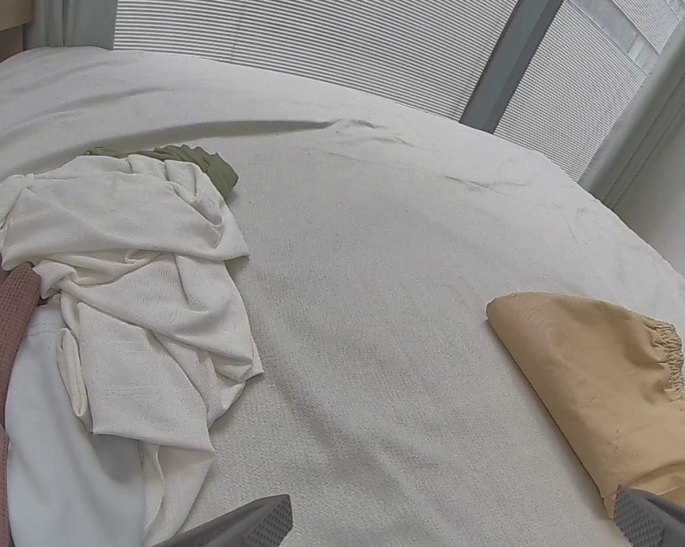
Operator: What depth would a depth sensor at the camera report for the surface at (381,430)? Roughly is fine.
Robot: roughly 20 centimeters
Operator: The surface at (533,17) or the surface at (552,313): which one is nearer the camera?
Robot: the surface at (552,313)
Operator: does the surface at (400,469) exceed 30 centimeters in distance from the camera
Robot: no
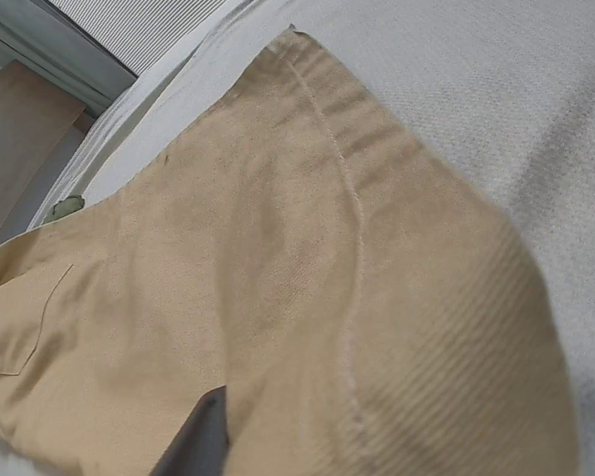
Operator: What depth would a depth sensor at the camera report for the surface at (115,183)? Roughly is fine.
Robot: roughly 32 centimeters
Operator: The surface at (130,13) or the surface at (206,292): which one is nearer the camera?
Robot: the surface at (206,292)
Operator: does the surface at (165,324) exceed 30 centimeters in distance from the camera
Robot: no
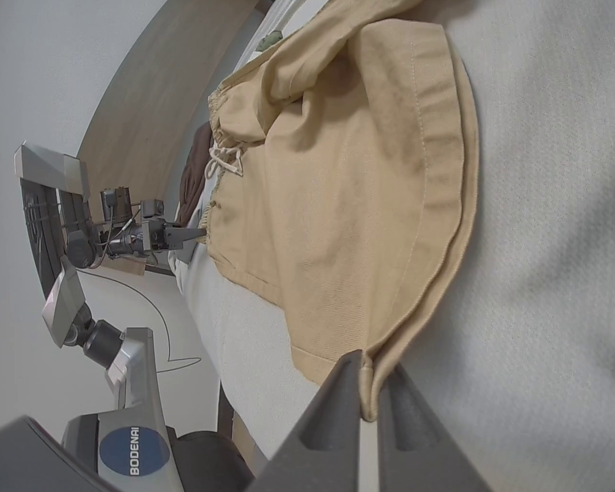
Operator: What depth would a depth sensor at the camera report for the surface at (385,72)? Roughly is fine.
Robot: roughly 10 centimeters
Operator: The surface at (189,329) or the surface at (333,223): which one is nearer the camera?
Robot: the surface at (333,223)
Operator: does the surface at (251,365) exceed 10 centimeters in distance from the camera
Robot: yes
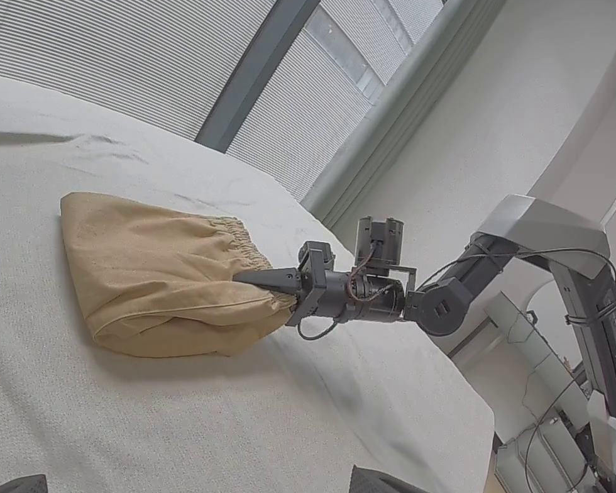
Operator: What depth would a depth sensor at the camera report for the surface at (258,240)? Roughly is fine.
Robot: roughly 69 centimeters
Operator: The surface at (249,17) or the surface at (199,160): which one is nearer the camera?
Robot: the surface at (199,160)
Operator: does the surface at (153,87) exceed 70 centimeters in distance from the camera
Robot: yes
